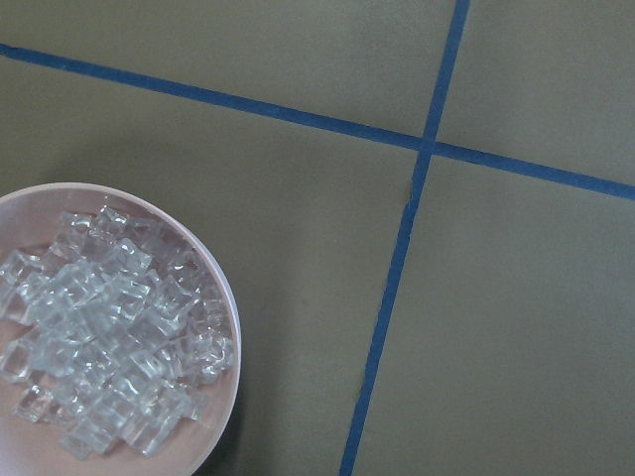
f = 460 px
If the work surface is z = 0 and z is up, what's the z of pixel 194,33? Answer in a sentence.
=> Its height is 0 mm.
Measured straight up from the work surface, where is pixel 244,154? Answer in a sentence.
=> Its height is 0 mm.
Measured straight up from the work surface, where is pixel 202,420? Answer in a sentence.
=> It's 54 mm up.
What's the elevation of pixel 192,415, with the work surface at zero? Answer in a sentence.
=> Its height is 52 mm.
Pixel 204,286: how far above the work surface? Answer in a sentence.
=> Its height is 52 mm.
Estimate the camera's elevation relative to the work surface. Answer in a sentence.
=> It's 356 mm up.
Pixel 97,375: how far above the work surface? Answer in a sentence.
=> It's 58 mm up.
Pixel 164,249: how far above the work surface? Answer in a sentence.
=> It's 49 mm up.
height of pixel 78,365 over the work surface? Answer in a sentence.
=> Its height is 59 mm.
